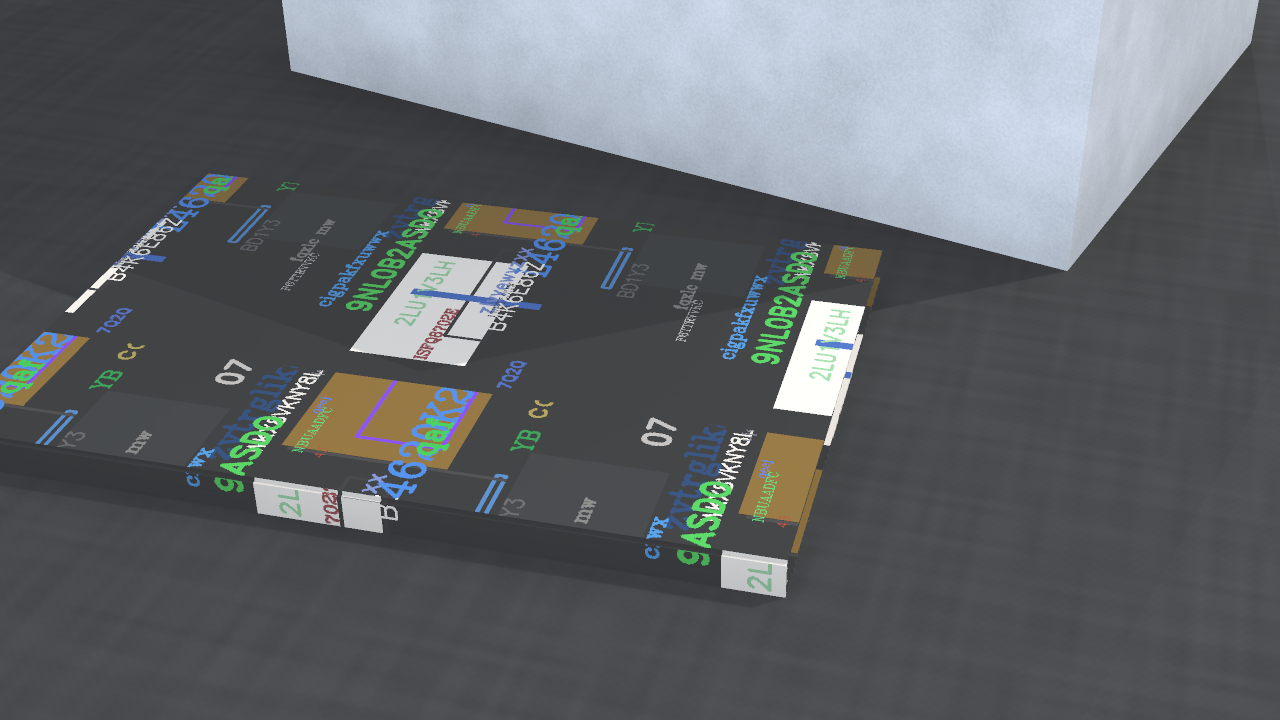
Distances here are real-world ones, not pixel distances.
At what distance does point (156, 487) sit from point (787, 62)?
0.23 m

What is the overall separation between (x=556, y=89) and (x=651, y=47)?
4.4 centimetres

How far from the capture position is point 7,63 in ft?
2.18

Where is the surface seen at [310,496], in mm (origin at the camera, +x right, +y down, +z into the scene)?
(-79, 33, 422)

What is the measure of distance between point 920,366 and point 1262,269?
0.391ft

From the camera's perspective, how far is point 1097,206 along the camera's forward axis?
53.3 centimetres

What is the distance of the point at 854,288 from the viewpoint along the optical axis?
19.55 inches

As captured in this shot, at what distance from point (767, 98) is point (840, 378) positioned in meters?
0.13

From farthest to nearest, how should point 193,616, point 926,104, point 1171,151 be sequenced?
point 1171,151 → point 926,104 → point 193,616

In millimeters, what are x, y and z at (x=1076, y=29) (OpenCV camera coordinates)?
(120, -91, 486)

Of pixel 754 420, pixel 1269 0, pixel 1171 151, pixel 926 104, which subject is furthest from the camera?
pixel 1269 0

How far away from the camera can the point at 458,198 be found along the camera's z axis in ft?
1.86

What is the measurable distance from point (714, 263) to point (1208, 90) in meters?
0.22

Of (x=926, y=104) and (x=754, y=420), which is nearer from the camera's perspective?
(x=754, y=420)

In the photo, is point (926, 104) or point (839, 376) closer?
point (839, 376)

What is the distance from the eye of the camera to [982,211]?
0.53 m

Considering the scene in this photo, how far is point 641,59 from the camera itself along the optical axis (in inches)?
22.40

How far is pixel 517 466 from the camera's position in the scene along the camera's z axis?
42.7 cm

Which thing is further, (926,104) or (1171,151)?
(1171,151)

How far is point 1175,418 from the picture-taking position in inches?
18.04

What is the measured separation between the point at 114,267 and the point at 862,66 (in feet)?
0.75

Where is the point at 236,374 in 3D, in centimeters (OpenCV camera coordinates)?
(-10.6, 0.4, 46.3)

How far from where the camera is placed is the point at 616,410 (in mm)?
447
